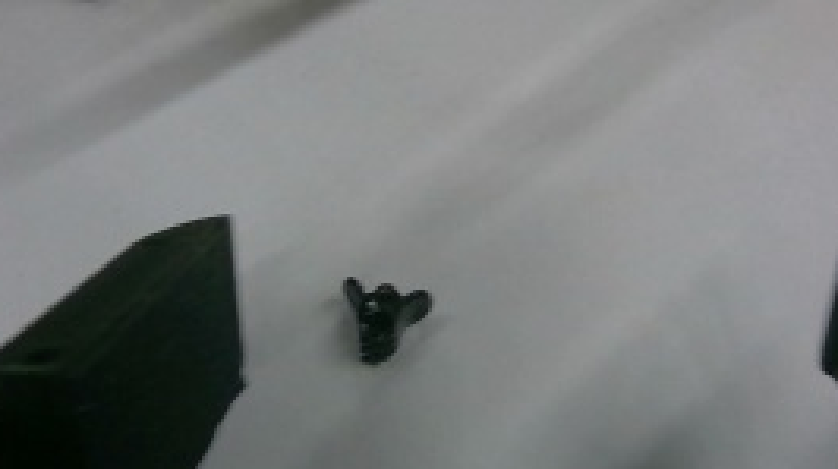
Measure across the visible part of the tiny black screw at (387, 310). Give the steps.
Real size ~ 1.3 cm
Endpoints: (387, 284), (387, 357)
Size in pixels = 357 - 284 = 73 px
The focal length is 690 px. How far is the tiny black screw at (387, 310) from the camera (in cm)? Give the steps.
Distance from the camera = focal length * real size / size in pixels = 690 * 1.3 / 73 = 12.3 cm
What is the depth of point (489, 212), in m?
0.147
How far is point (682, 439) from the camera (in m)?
0.122
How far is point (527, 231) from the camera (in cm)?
14.5
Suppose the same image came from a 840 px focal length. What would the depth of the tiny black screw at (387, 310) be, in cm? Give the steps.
Distance from the camera = focal length * real size / size in pixels = 840 * 1.3 / 73 = 15.0 cm
